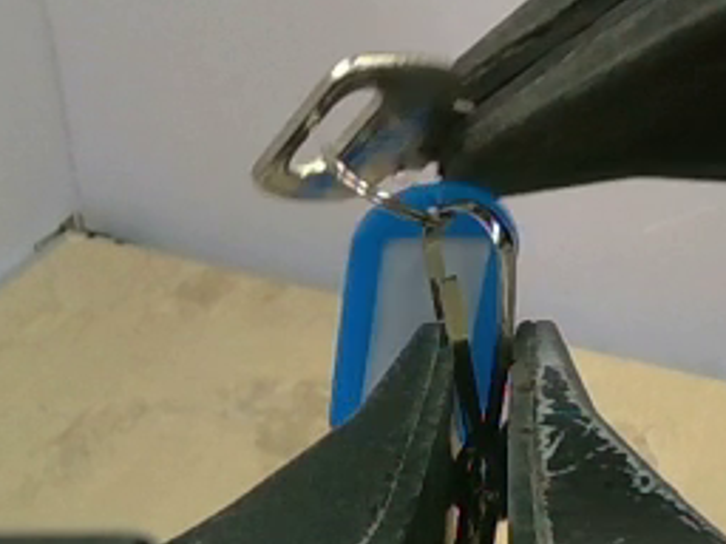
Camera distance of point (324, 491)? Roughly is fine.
9 centimetres

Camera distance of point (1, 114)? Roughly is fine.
94 centimetres

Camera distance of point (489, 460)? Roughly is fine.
12 centimetres

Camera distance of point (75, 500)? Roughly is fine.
73 centimetres

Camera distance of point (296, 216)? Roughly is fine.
94 centimetres

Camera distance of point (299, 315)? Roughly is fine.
88 centimetres

